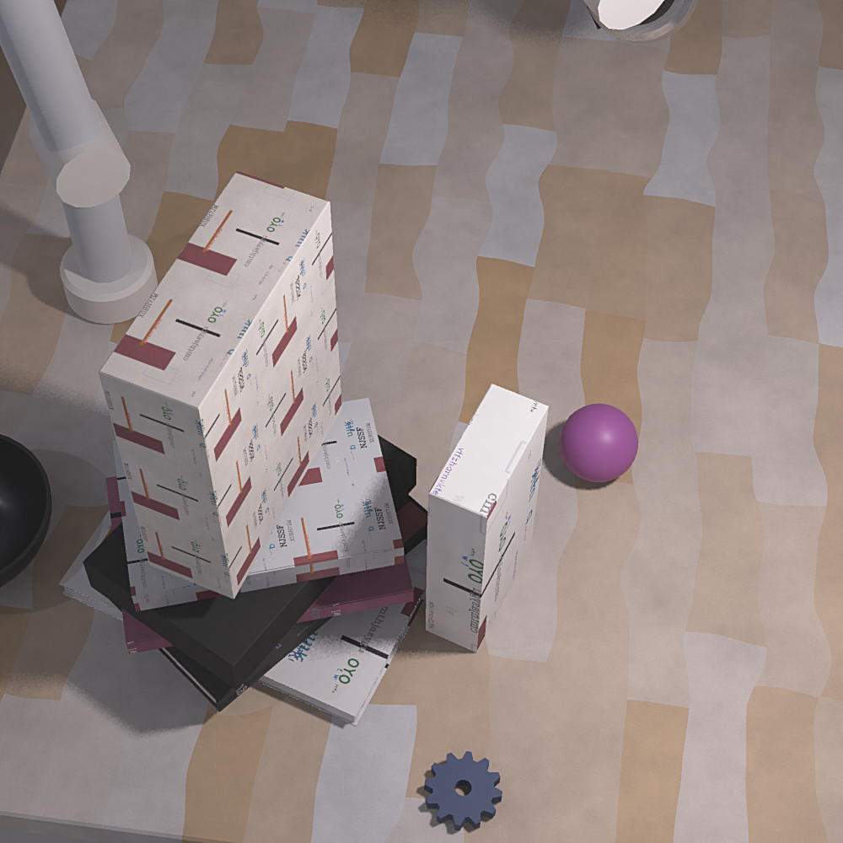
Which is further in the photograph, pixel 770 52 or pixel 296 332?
pixel 770 52

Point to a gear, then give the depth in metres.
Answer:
(458, 802), 1.031 metres

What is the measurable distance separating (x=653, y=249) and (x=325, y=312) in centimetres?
41.3

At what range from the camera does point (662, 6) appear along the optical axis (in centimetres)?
113.3

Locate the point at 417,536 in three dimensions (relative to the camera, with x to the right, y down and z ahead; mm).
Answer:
(-3, 80, 1122)

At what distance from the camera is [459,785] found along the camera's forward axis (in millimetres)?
1046

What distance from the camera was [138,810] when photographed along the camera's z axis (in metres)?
1.036

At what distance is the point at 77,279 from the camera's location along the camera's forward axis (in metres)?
1.240

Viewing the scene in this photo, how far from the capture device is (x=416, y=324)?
4.140 ft

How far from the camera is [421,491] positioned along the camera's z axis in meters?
1.175

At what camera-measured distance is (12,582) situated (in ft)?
3.707

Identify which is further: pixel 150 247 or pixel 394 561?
pixel 150 247

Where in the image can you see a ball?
(598, 442)

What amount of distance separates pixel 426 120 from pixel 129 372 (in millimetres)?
607

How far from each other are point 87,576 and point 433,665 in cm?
24.7

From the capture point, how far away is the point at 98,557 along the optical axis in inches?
41.28

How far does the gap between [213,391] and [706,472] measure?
0.466m

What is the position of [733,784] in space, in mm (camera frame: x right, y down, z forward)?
(203, 236, 1049)

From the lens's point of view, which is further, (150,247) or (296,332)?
(150,247)
